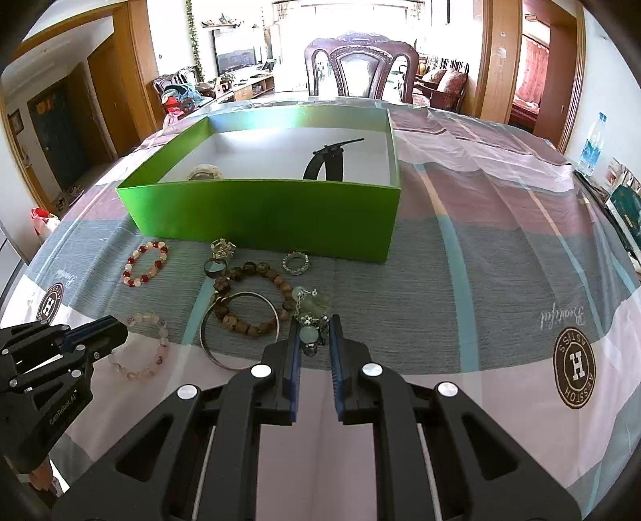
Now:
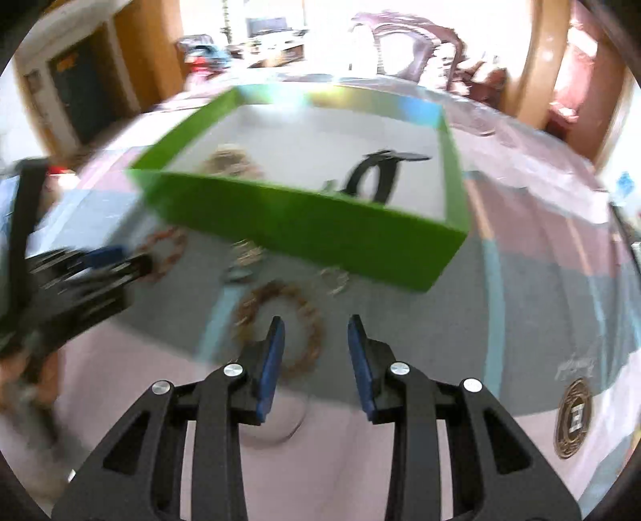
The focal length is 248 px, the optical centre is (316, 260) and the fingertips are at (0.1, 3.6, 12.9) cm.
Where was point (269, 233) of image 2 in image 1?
[239, 227]
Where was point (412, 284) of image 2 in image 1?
[370, 256]
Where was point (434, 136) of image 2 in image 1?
[382, 136]
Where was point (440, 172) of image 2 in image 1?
[387, 160]
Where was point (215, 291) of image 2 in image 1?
[195, 285]
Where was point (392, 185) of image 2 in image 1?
[342, 173]
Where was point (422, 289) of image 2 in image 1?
[381, 261]
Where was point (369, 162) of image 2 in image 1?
[320, 159]
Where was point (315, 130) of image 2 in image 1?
[280, 149]
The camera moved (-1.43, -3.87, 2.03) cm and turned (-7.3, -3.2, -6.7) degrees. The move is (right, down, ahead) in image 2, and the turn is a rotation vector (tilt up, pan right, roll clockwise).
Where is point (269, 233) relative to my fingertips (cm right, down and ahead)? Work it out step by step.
Match in image 1: (239, 227)
Lens distortion: small
Without the rotation = (239, 227) rotated by (7.3, 3.2, 6.7) degrees = (258, 187)
Disparity in y = 187 - 233 = -46 px
Pixels from centre = 187 - 260 = -73 px
Depth = (focal length * move down - pixels from centre * move ahead) / disparity = (248 * (-3.87) - (-73) * 2.03) / (-46) = (-959.76 - (-148.19)) / (-46) = -811.57 / (-46) = 17.6 cm
Right of the camera = (x - centre x) * depth / focal length = (269 - 316) * 17.6 / 248 = -3.3 cm
Down from the camera = (y - centre y) * depth / focal length = (233 - 260) * 17.6 / 248 = -1.9 cm
From the fingertips = (right, down, depth) - fingertips = (-3.3, -1.9, 17.6) - (0.1, 3.6, 12.9) = (-3.4, -5.5, 4.7) cm
Is that point where the fingertips would close? no
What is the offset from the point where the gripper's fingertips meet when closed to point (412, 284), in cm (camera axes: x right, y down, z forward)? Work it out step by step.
Match in image 1: (370, 256)
Lens distortion: small
Without the rotation = (370, 256) rotated by (7.3, 3.2, 6.7) degrees = (387, 231)
Disparity in y = 231 - 284 = -53 px
Pixels from centre = 231 - 260 = -29 px
Depth = (focal length * move down - pixels from centre * move ahead) / disparity = (248 * (-3.87) - (-29) * 2.03) / (-53) = (-959.76 - (-58.87)) / (-53) = -900.89 / (-53) = 17.0 cm
Right of the camera: about 7.0 cm
Down from the camera: about 1.7 cm
From the fingertips = (right, down, depth) - fingertips = (7.0, 1.7, 17.0) - (0.1, 3.6, 12.9) = (6.9, -1.9, 4.1) cm
Is that point where the fingertips would close? no
